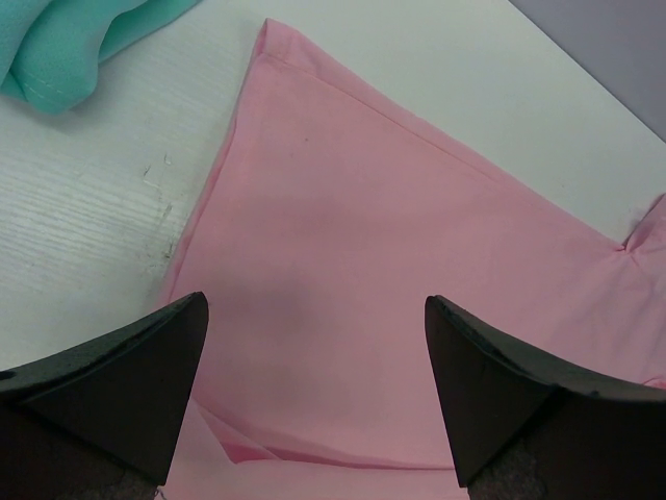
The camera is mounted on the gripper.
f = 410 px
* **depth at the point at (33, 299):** 19 centimetres.
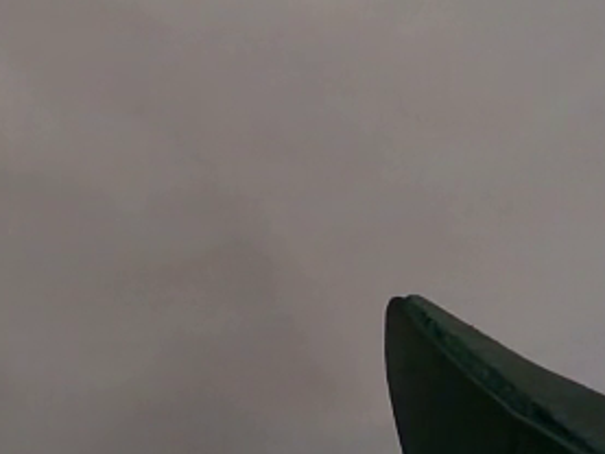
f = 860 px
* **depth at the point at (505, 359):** 12 centimetres.
